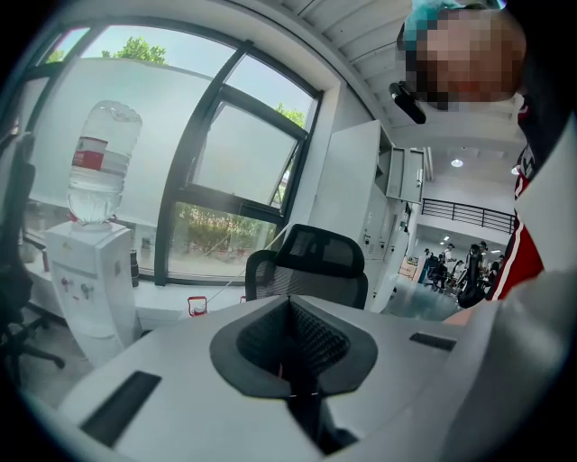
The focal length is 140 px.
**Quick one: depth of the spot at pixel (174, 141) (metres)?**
0.710 m

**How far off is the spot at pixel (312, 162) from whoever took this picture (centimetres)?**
116.6 cm

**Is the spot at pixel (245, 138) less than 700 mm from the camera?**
nope

